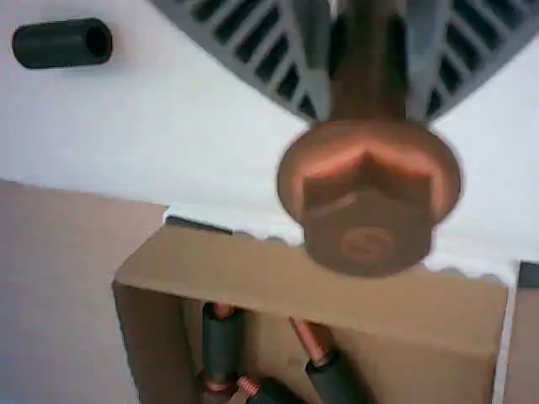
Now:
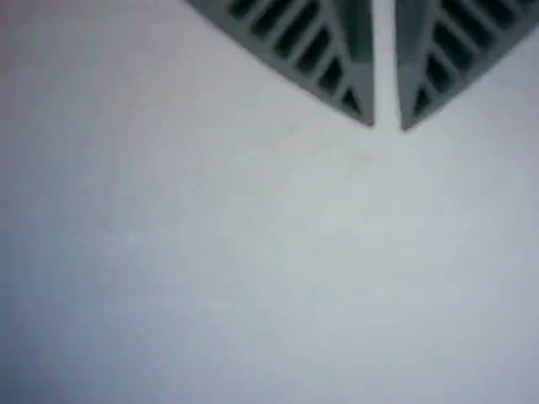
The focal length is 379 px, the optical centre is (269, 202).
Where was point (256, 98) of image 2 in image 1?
[187, 187]
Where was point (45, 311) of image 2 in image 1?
out of view
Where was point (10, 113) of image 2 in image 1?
out of view
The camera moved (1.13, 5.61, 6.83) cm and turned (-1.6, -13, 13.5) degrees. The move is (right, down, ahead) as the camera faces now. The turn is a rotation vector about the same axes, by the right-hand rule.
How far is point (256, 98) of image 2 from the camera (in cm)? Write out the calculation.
In image 1: (187, 187)
Lens distortion: small
Corrected for the turn = (187, 187) rotated by (1.6, 13, -13.5) degrees = (271, 186)
Parallax in y = 186 - 98 = 88 px
Pixels from centre = 186 - 202 = -16 px
Depth = (focal length · move down - pixels from centre · move ahead) / parallax = (379 · 5.61 - (-16) · 6.83) / 88 = (2126.19 - (-109.28)) / 88 = 2235.47 / 88 = 25.4 cm
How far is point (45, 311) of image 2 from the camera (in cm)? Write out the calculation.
In image 1: out of view, so can't triangulate
Depth by eye ≈ 18.4 cm
